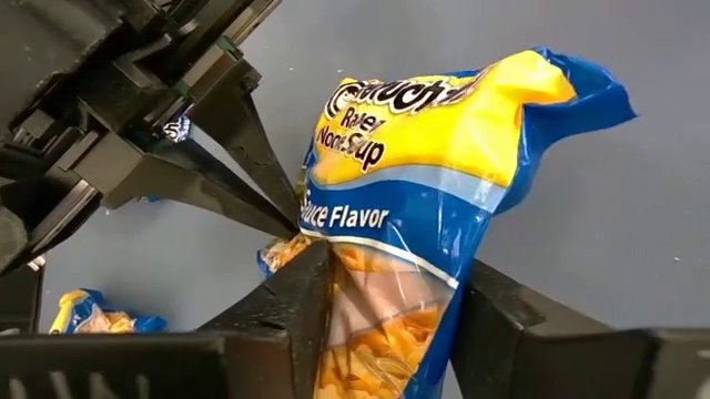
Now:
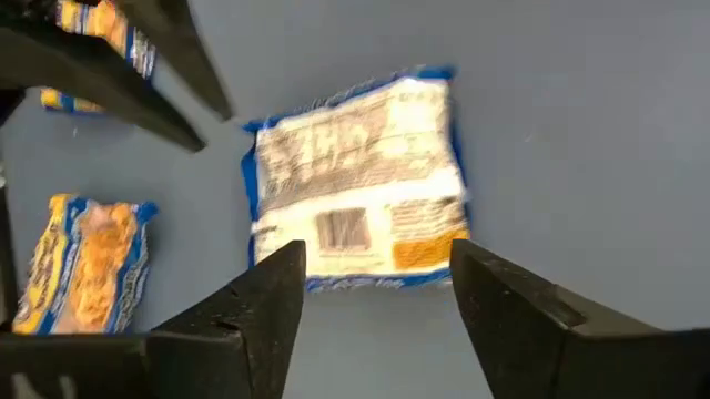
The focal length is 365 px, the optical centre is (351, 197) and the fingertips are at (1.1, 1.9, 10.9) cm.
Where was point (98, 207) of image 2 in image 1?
[101, 315]
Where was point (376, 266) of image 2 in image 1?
out of view
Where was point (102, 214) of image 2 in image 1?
[105, 323]
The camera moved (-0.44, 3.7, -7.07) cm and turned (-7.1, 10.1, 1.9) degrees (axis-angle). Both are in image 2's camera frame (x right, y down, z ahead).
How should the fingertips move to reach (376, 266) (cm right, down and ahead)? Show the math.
Same point in image 1: out of view, so can't triangulate
Depth ≈ 17.4 cm
Right of the camera = (x − centre x) × depth / focal length = (376 − 351) × 17.4 / 365 = 1.2 cm
Down from the camera = (y − centre y) × depth / focal length = (266 − 197) × 17.4 / 365 = 3.3 cm
From the fingertips = (right, down, depth) − fingertips = (1.2, 3.3, 17.4) − (1.1, 1.9, 10.9) = (0.1, 1.4, 6.5) cm
Between the fingers? no
